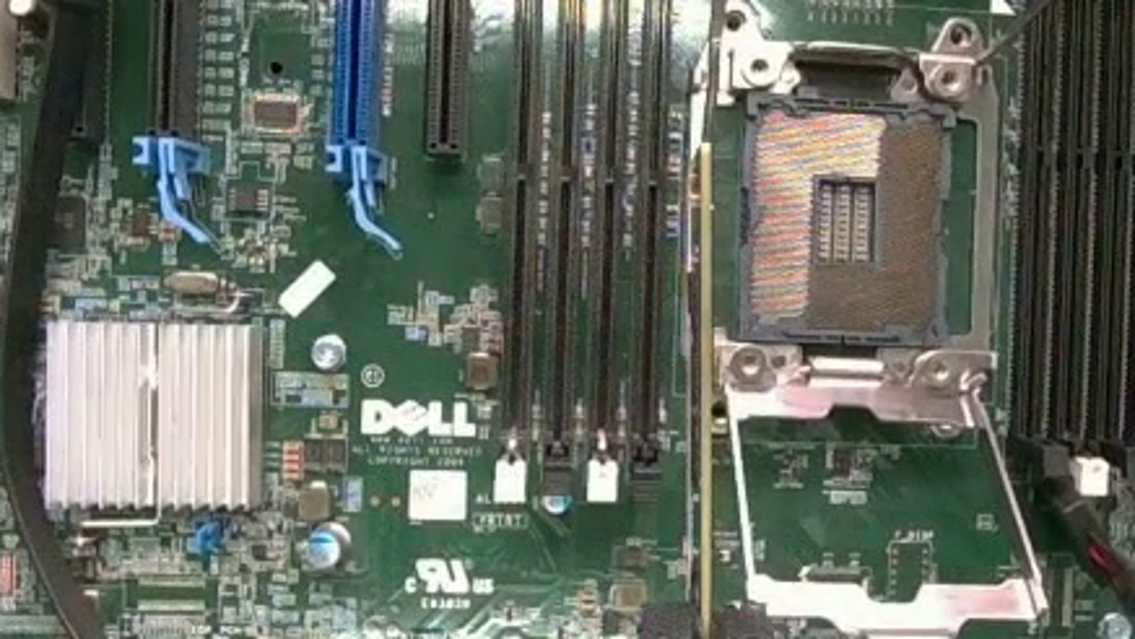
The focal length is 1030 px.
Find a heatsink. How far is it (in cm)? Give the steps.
Location: (151, 403)
Edge pixels: (46, 414), (262, 419)
Apparent size = sqrt((262 - 46)**2 + (419 - 414)**2) = 216 px
Real size ~ 4.5 cm
Depth = focal length * real size / apparent size = 1030 * 4.5 / 216 = 21.5 cm
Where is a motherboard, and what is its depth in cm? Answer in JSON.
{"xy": [567, 237], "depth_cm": 24.1}
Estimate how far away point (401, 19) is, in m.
0.238
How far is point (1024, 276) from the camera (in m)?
0.249
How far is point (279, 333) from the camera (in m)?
0.237
